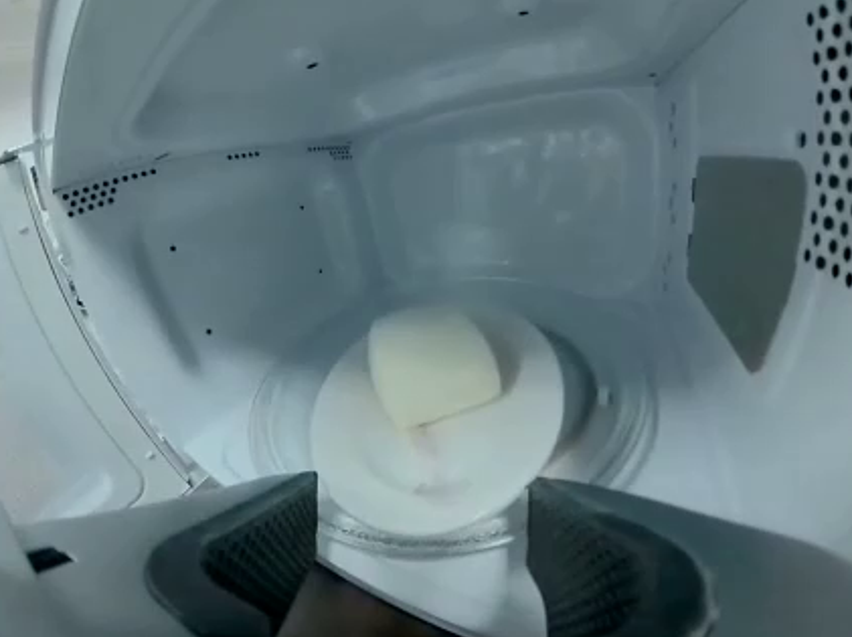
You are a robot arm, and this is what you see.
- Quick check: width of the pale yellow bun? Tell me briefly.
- The pale yellow bun: about 2 inches.
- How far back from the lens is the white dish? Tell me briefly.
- Somewhere near 5 inches.
